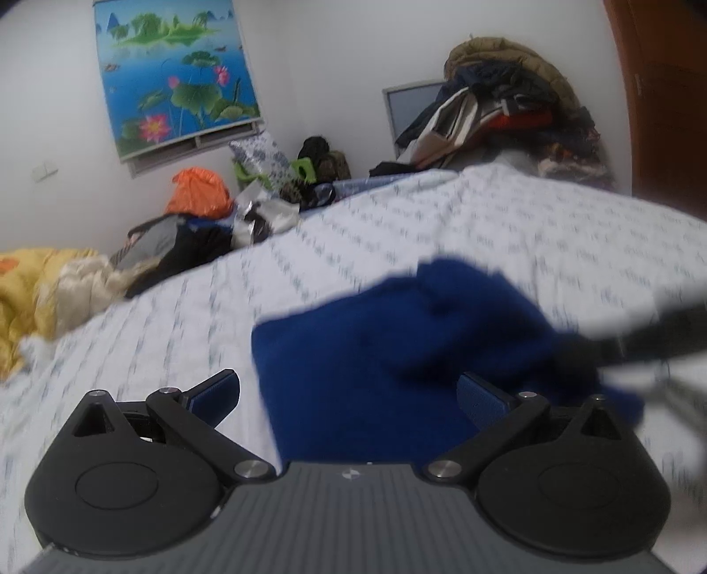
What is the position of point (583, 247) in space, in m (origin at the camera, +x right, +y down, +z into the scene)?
(0.306, -0.063, 0.348)

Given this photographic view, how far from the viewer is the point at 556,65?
129.5 centimetres

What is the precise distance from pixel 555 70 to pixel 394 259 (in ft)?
5.94

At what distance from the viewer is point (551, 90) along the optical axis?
1169 mm

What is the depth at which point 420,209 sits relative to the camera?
619mm

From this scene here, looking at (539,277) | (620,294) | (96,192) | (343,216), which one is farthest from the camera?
(96,192)

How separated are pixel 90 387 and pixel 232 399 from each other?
0.37 meters

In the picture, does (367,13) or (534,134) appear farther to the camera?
(367,13)

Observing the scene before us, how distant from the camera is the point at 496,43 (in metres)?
1.30

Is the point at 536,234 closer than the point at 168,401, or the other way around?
the point at 168,401

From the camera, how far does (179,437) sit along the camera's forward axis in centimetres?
6.9

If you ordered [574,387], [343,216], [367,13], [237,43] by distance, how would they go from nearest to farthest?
1. [574,387]
2. [343,216]
3. [367,13]
4. [237,43]

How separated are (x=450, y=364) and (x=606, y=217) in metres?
0.46

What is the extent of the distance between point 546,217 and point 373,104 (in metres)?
2.27

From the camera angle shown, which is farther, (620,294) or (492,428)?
(620,294)

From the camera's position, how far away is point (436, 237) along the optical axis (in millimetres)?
481

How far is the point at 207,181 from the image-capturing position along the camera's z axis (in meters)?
1.41

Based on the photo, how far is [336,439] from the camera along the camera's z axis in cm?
16.9

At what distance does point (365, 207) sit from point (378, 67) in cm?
200.2

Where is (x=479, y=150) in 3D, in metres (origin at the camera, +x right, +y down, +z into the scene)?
(0.687, -0.768, 1.520)

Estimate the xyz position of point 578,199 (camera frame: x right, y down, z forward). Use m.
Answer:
(0.444, -0.187, 0.502)

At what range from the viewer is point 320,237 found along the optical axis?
61.9cm

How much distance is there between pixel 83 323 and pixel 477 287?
79.1cm
